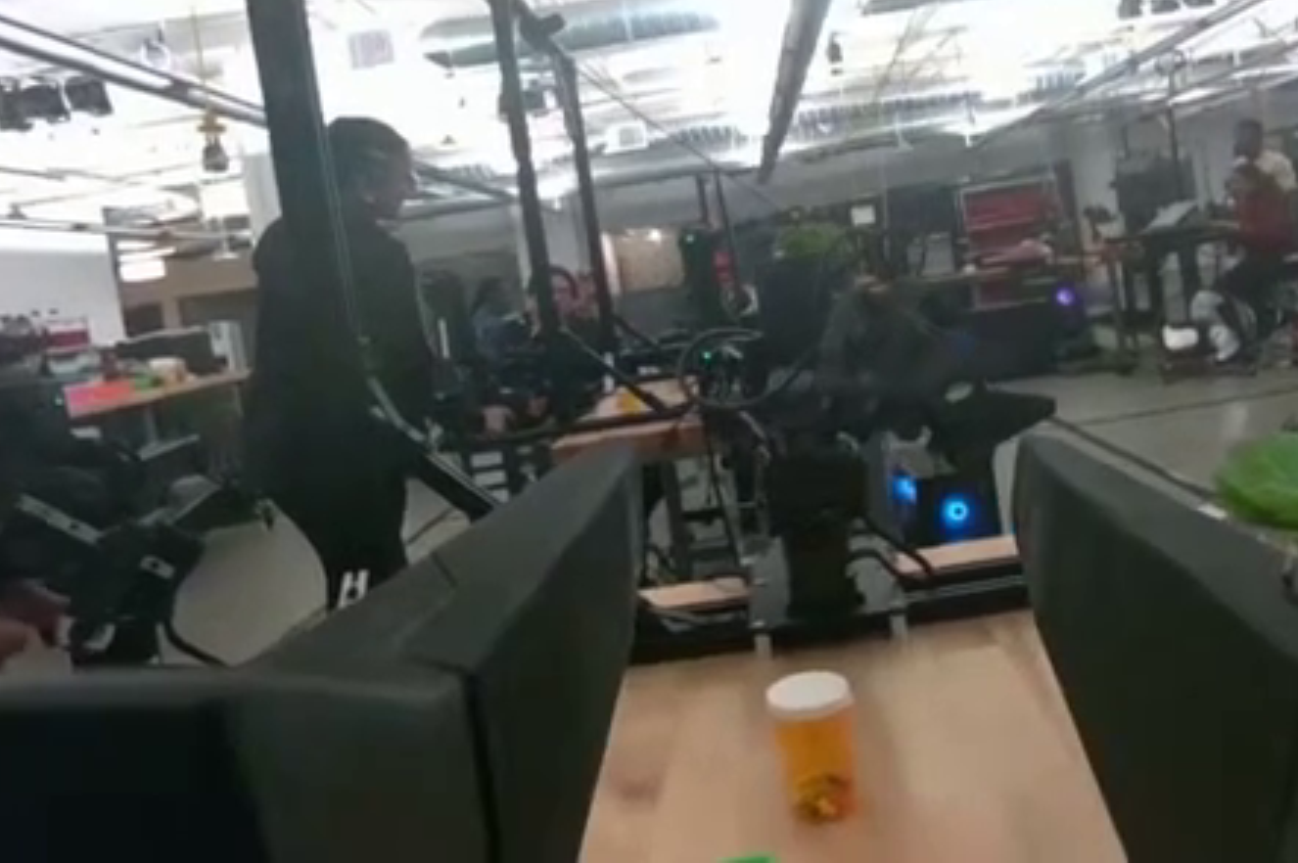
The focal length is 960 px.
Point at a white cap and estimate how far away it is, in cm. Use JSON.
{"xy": [806, 697], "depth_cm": 51.8}
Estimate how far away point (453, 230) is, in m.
4.707
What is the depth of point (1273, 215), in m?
4.870
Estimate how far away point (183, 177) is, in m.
4.545
